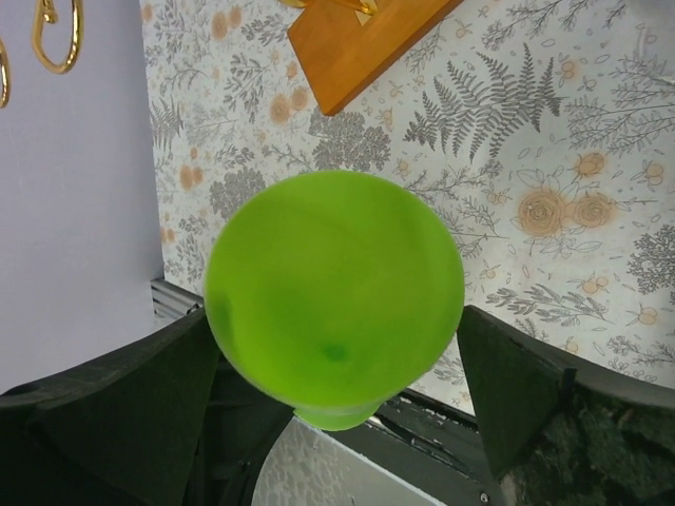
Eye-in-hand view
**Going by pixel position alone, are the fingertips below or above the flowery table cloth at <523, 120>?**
The fingertips appear below the flowery table cloth at <523, 120> in the photo.

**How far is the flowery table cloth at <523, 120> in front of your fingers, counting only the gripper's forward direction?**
254 mm from the fingertips.

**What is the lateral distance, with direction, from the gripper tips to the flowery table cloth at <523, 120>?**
About 166 mm right.

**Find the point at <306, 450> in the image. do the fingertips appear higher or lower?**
In the image, the fingertips appear higher than the point at <306, 450>.

